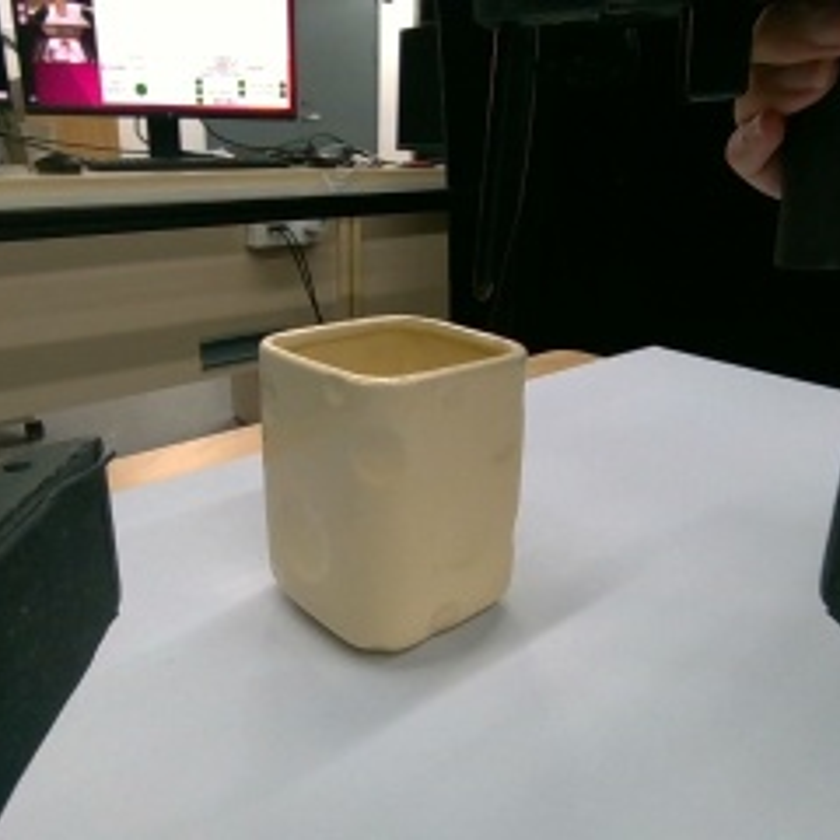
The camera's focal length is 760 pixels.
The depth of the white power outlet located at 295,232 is 1.575 m.
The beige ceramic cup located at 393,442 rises 0.109 m from the work surface.
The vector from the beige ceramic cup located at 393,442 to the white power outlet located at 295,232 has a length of 1.399 m.
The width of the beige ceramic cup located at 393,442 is 0.096 m.
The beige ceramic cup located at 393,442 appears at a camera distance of 0.247 m.
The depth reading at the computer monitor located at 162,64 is 1.647 m.
